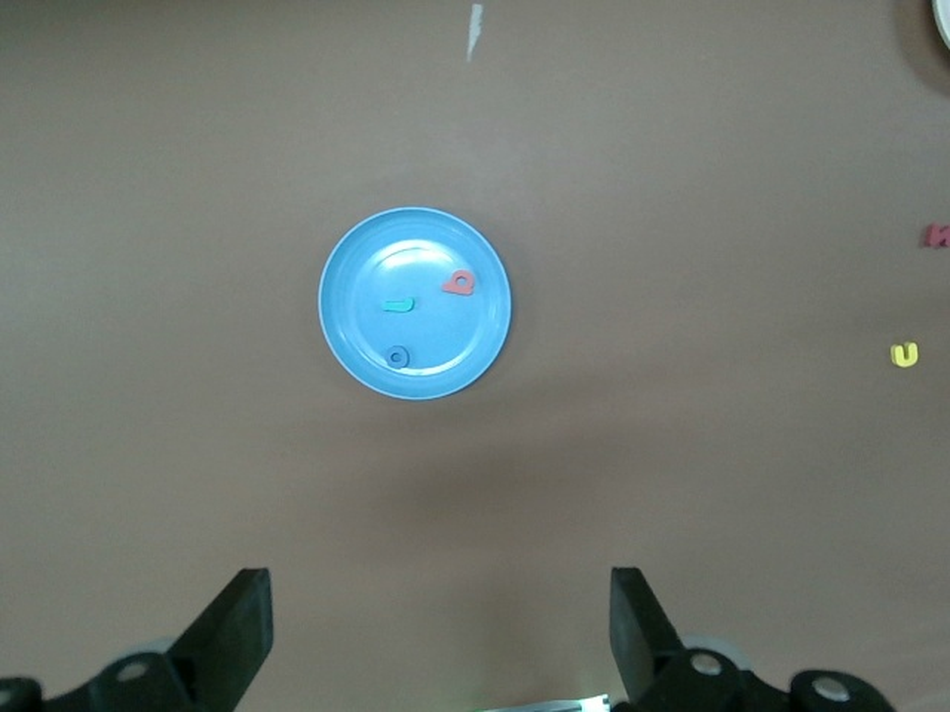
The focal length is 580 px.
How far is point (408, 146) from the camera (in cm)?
58.5
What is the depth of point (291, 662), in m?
0.686
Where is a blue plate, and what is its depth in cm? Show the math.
Position in the image: (413, 297)
Edges: (318, 303), (509, 303)
Span in pixels = 509 - 318 = 191 px
Actual span ≈ 19.8 cm
Depth = focal length × actual span / span in pixels = 580 × 19.8 / 191 = 60.1 cm
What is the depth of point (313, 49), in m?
0.569
